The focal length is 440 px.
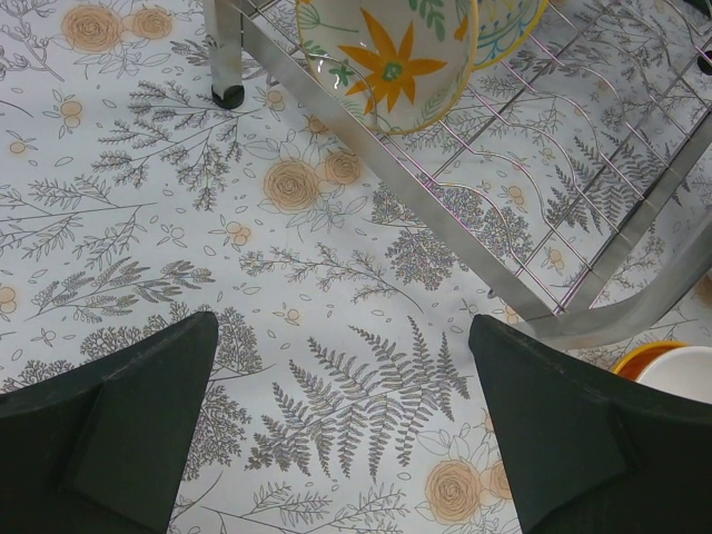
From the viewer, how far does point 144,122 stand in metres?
0.302

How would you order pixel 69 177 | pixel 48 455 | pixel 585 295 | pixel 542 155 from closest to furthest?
pixel 48 455
pixel 585 295
pixel 69 177
pixel 542 155

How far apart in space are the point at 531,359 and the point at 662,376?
9.96 inches

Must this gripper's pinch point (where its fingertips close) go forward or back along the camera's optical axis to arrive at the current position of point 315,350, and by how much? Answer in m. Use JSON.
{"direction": "forward", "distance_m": 0.142}

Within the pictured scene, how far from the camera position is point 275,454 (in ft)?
0.896

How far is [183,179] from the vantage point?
299 mm

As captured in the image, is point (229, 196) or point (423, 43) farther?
point (229, 196)

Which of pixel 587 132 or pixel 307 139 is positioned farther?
pixel 587 132

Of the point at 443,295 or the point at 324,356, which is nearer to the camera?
the point at 324,356

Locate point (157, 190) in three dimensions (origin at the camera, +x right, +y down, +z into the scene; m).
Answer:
(-0.129, -0.054, 0.294)

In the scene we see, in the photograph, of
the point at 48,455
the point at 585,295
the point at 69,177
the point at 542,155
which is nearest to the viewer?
the point at 48,455

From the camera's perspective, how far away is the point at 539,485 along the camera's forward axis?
9.9 cm

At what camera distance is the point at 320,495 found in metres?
0.273

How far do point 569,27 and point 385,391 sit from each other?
0.373m

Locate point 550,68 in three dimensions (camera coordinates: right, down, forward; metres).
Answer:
(0.181, -0.181, 0.386)

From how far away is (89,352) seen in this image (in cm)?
26.5

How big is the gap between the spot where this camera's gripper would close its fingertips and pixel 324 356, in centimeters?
14.9

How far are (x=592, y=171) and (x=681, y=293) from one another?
0.858ft

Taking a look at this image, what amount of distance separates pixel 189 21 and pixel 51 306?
8.96 inches

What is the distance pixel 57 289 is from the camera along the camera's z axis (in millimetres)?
269

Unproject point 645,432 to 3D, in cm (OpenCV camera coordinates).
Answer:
(4.4, 2.4, 6.4)

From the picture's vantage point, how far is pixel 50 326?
26.4 centimetres

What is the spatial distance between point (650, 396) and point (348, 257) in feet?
0.788

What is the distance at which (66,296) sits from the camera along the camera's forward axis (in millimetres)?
269

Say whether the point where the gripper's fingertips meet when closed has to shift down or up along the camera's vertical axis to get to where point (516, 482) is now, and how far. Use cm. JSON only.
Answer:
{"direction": "down", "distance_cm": 3.7}

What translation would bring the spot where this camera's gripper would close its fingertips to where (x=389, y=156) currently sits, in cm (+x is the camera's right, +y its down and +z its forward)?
(2.6, -8.3, 9.9)

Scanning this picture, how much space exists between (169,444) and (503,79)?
380 millimetres
